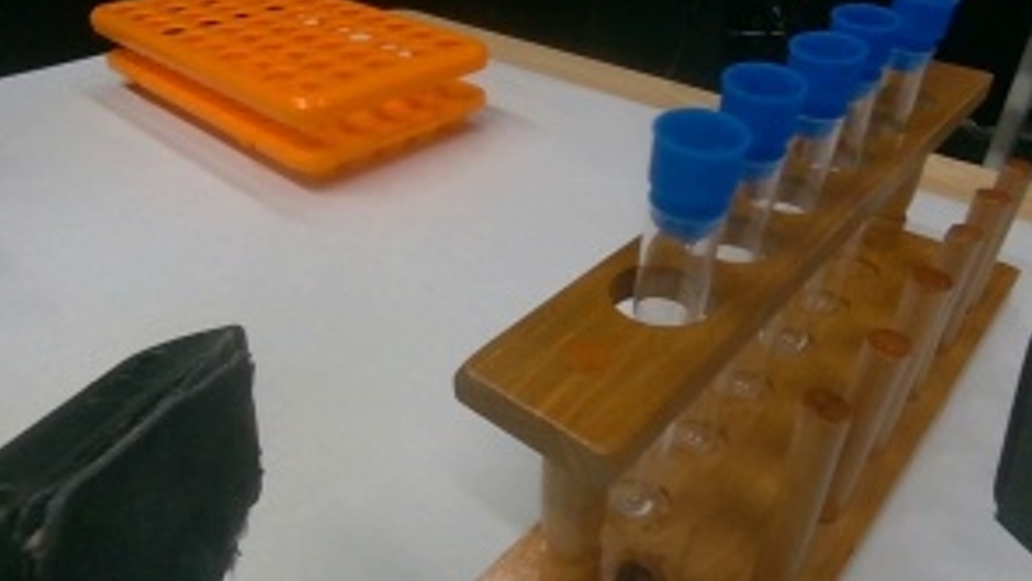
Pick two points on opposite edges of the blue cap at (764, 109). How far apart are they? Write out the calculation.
Physical size: about 2.0 cm
Opposite edges: (764, 64), (764, 162)
Apparent size = 162 - 64 = 98 px
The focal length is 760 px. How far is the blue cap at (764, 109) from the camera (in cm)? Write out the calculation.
Depth = focal length * physical size / apparent size = 760 * 2.0 / 98 = 15.5 cm
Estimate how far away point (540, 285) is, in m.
0.31
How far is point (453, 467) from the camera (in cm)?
23.2
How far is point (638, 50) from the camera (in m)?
1.57
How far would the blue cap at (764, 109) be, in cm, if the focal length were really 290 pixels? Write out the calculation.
Depth = focal length * physical size / apparent size = 290 * 2.0 / 98 = 5.9 cm
